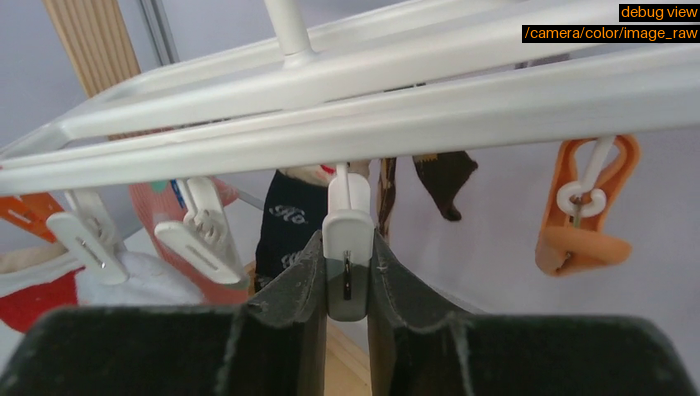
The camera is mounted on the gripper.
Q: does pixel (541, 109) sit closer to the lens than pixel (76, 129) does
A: yes
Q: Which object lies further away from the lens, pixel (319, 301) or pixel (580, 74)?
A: pixel (580, 74)
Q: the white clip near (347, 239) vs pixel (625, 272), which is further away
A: pixel (625, 272)
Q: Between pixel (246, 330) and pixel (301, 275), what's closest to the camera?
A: pixel (246, 330)
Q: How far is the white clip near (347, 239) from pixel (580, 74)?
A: 8.4 cm
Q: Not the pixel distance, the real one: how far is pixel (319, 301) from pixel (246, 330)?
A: 4.6 cm
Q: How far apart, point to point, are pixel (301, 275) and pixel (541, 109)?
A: 8.2 cm
